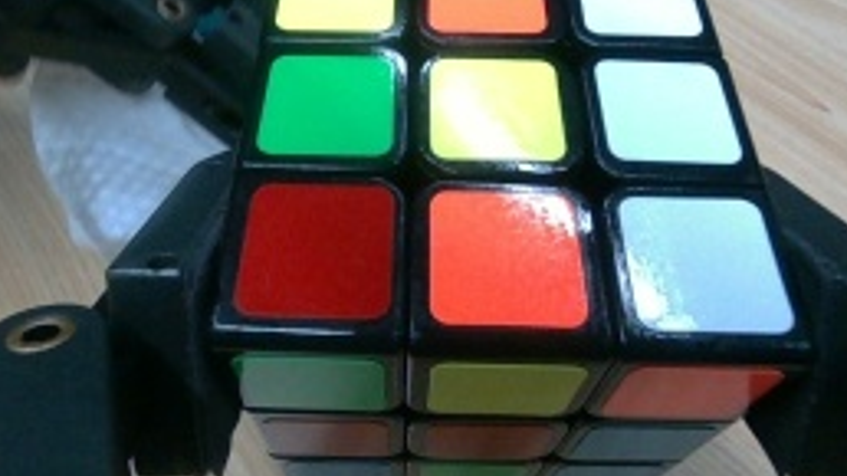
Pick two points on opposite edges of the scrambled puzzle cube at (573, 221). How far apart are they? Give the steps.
Physical size: about 5.0 cm
Edges: (228, 221), (773, 221)
Apparent size = 773 - 228 = 545 px
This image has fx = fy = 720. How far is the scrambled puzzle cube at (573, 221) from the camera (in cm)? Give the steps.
Depth = focal length * physical size / apparent size = 720 * 5.0 / 545 = 6.6 cm
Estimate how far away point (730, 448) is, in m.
0.172
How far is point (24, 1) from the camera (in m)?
0.103
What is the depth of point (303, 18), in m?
0.078
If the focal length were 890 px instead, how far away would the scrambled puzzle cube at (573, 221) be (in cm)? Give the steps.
Depth = focal length * physical size / apparent size = 890 * 5.0 / 545 = 8.2 cm
